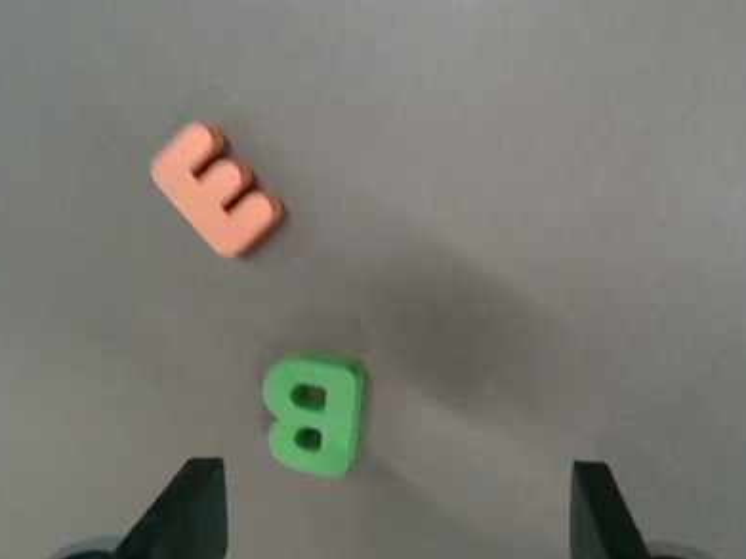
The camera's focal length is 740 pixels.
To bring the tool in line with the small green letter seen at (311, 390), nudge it left.
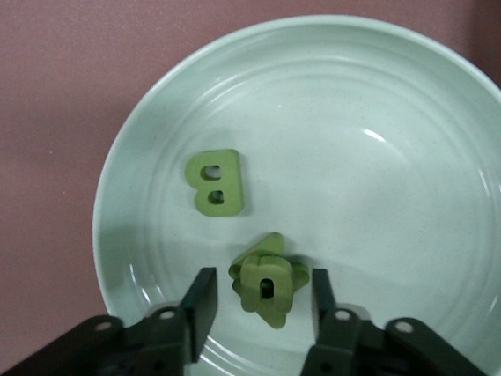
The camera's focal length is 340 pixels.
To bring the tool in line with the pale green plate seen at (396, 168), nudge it right.
